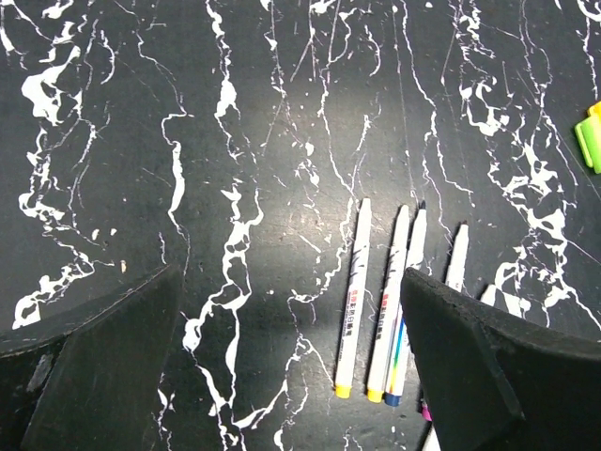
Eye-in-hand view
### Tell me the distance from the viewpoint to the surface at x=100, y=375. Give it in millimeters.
roughly 87 mm

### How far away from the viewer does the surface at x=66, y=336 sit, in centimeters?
roughly 7.8 cm

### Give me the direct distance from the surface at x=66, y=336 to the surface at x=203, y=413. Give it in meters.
roughly 0.179 m

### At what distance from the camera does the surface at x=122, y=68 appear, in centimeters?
roughly 25.6 cm

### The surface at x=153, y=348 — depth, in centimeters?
roughly 12.0 cm

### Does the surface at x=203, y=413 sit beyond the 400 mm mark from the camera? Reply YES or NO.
NO

